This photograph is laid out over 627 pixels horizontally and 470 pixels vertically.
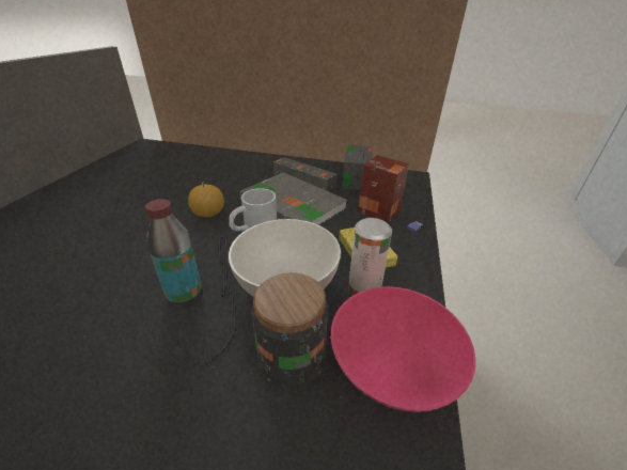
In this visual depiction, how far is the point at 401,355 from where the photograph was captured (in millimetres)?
441

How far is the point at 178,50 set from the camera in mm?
1021

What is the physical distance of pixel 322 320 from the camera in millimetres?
365

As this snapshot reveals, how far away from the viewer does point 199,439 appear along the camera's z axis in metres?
0.36

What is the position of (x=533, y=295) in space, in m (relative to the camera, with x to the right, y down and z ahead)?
(1.037, 0.285, 1.499)

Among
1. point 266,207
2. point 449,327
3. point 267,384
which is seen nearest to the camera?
point 267,384

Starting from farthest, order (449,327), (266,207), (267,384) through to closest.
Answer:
(266,207) > (449,327) > (267,384)

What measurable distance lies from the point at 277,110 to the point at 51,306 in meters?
0.80

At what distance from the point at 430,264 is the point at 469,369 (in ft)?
0.80

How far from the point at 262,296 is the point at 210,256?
273 mm

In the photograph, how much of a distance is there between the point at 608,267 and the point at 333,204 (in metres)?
1.79

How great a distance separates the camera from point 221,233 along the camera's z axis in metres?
0.67

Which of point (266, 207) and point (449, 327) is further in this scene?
point (266, 207)

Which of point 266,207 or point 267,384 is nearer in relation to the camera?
point 267,384

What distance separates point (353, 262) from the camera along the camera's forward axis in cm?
48.9

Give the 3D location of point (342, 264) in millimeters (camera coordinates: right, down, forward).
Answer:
(54, 54, 596)

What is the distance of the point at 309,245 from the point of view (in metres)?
0.58

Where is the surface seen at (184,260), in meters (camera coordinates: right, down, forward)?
(-0.182, 0.036, 0.464)

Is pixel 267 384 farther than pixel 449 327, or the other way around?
pixel 449 327

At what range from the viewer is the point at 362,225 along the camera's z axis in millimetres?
461

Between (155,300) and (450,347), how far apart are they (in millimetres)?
443

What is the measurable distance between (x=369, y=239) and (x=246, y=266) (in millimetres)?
218

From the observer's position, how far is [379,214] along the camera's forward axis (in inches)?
27.85
